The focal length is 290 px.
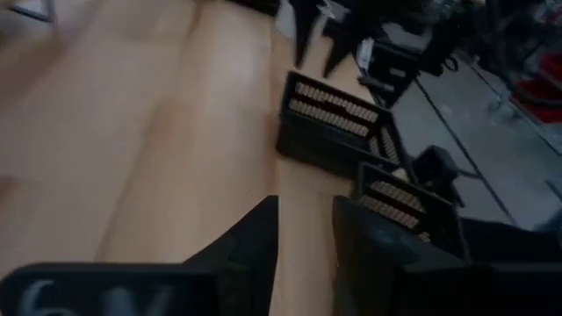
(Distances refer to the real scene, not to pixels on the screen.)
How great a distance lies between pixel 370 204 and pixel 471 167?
2518 millimetres

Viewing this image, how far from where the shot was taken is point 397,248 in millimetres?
66

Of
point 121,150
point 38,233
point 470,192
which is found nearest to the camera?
point 38,233

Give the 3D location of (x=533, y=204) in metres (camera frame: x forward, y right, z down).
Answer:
(2.319, 2.066, 0.358)

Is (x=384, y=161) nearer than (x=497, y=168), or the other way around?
(x=384, y=161)

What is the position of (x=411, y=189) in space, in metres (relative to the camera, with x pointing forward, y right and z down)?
(0.297, 0.135, 0.030)

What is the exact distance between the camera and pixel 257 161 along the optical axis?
329 millimetres

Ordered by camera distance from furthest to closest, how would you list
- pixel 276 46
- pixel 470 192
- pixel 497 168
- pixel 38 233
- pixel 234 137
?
pixel 497 168
pixel 470 192
pixel 276 46
pixel 234 137
pixel 38 233

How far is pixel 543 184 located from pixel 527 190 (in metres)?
0.37

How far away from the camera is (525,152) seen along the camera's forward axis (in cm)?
300.6

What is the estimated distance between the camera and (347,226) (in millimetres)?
88

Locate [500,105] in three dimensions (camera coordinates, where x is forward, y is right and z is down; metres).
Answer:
(3.644, 2.825, -0.712)

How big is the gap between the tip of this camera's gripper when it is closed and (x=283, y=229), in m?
0.18

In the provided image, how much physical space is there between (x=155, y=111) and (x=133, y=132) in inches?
1.63

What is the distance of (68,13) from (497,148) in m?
3.42

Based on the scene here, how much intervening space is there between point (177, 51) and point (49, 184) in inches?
10.28

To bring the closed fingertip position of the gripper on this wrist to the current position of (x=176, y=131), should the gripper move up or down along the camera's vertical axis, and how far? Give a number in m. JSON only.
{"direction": "up", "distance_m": 0.051}

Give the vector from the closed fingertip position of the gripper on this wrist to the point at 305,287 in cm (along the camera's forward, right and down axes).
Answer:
(13.7, 0.9, 9.1)

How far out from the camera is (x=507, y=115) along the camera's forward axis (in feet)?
11.87

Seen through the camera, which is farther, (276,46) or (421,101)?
(421,101)

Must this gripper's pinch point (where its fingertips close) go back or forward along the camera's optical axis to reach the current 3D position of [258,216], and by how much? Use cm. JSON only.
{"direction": "back", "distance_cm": 2.6}

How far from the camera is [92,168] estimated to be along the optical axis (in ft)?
0.81

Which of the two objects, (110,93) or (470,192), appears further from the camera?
(470,192)

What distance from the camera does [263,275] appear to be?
7.4 cm

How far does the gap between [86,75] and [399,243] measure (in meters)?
0.37

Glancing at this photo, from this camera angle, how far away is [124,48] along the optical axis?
0.37m

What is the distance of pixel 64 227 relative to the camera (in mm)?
208
